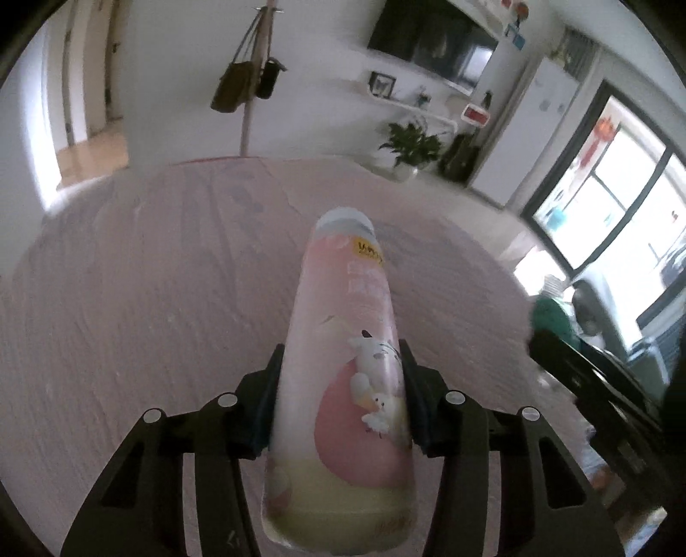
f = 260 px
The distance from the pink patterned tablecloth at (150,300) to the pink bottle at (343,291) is 4.4 inches.
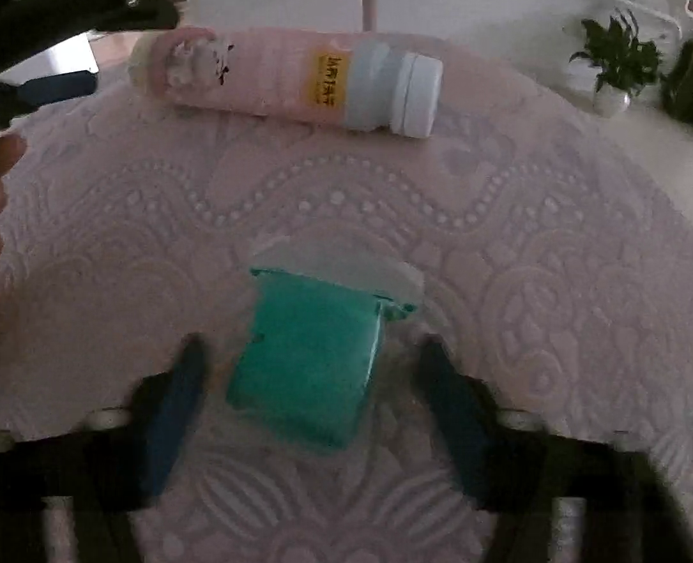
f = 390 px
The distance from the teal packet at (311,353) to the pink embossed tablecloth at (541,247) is 4.2 inches.
